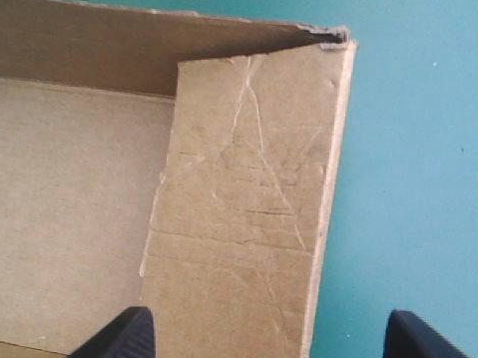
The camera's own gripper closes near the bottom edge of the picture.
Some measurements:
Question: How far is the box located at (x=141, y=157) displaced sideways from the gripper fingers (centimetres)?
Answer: Approximately 8.1 cm to the left.

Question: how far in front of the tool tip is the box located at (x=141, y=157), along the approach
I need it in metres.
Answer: 0.209 m along the approach axis.

